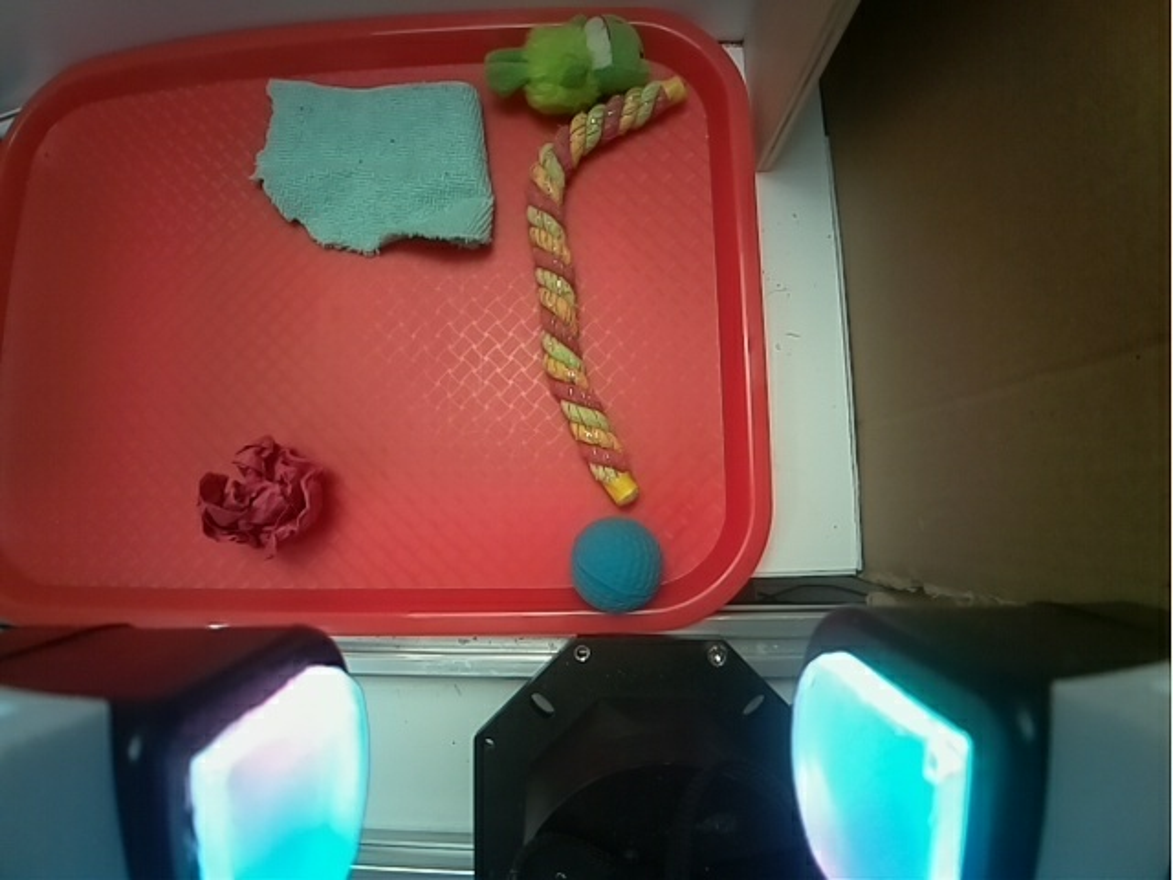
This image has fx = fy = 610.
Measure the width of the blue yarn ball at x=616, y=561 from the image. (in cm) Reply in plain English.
The span of the blue yarn ball at x=616, y=561 from edge to edge is 3.8 centimeters.
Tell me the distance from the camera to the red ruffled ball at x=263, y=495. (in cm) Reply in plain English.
Relative to the camera, the red ruffled ball at x=263, y=495 sits at a depth of 26.3 centimeters.
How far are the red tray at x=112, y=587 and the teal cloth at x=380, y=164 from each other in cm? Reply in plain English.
The segment joining the red tray at x=112, y=587 and the teal cloth at x=380, y=164 has a length of 24.9 centimeters.
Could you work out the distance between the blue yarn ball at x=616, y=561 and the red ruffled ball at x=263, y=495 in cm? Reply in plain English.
Going straight from the blue yarn ball at x=616, y=561 to the red ruffled ball at x=263, y=495 covers 15.7 centimeters.
